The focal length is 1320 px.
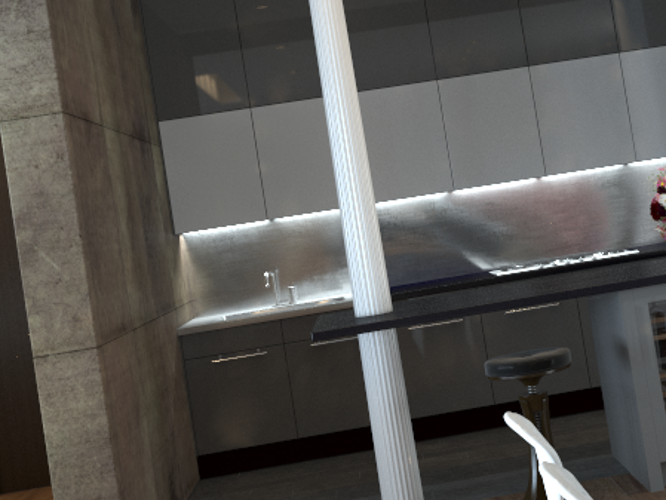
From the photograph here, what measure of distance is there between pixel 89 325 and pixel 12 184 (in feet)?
2.23

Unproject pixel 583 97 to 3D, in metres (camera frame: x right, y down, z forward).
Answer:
(1.61, -0.98, 8.34)

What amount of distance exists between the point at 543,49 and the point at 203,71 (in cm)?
217

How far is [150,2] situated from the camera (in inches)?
330

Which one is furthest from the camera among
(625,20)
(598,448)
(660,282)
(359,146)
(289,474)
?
(625,20)

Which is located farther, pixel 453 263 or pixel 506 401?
pixel 453 263

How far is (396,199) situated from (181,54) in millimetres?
1641

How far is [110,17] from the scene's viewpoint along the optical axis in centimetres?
727

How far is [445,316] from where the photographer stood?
5710 mm

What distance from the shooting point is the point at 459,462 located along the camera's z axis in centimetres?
720

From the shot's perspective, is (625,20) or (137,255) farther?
(625,20)

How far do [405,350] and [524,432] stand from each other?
478 centimetres

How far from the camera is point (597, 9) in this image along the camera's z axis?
832 centimetres

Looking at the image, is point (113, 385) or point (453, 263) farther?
point (453, 263)

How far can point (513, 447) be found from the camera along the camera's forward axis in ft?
24.1

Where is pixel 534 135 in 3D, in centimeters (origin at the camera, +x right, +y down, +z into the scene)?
(129, -73, 835)

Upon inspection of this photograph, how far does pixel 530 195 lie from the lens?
873cm

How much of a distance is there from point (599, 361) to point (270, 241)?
2881mm

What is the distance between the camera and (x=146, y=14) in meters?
8.39

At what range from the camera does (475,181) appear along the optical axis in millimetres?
8369

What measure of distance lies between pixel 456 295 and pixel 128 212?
5.80 ft

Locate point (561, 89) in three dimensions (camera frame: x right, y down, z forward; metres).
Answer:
(1.47, -1.03, 8.34)

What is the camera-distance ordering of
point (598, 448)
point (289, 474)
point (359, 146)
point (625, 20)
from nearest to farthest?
point (359, 146) → point (598, 448) → point (289, 474) → point (625, 20)
